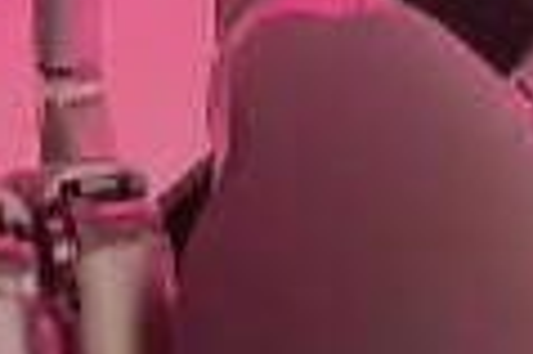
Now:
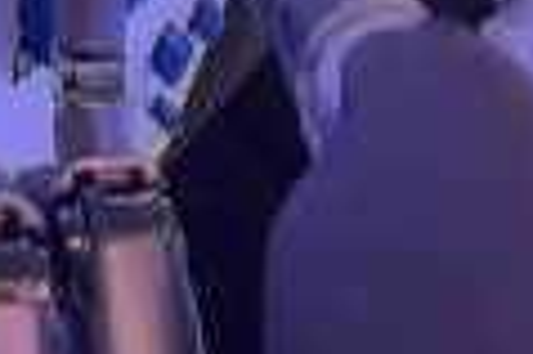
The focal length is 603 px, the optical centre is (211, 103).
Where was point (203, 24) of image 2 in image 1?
out of view
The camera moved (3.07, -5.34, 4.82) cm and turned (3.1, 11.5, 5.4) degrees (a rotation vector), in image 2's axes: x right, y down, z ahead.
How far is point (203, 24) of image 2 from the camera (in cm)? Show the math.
Match in image 1: out of view, so can't triangulate
Depth: about 34.0 cm
